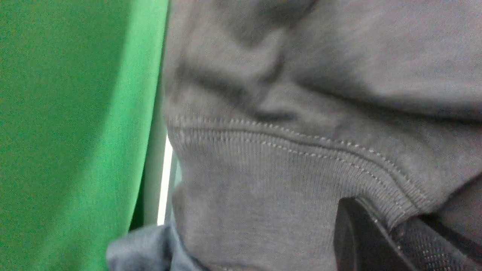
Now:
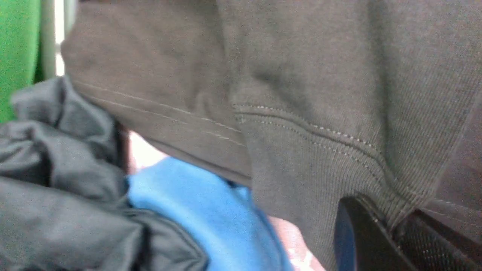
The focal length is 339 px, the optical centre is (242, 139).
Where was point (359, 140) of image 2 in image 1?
moved
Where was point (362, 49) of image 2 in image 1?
out of view
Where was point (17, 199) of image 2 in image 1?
out of view
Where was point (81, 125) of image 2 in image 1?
out of view
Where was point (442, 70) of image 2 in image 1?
out of view
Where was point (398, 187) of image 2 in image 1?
moved
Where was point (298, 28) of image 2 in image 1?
out of view
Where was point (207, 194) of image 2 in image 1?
out of view
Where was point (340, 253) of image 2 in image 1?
on the gripper
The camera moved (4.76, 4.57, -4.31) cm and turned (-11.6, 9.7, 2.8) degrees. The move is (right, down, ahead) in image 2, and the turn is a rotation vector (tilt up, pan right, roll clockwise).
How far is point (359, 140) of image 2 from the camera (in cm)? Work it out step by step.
In image 1: it moved, so can't triangulate
Depth by eye ≈ 11.5 cm
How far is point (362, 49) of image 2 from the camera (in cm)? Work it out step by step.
In image 1: out of view, so can't triangulate
Depth by eye ≈ 12.2 cm
